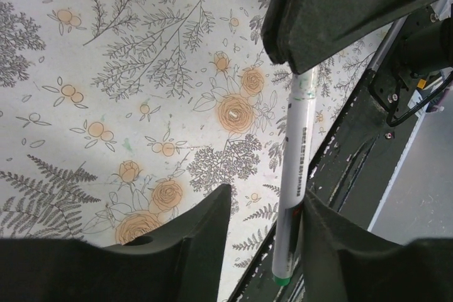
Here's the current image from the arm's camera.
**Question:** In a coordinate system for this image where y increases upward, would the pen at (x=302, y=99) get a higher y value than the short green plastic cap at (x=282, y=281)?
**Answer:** Yes

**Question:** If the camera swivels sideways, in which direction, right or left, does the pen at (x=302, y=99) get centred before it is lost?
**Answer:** Right

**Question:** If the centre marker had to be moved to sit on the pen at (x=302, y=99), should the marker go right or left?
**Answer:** Right

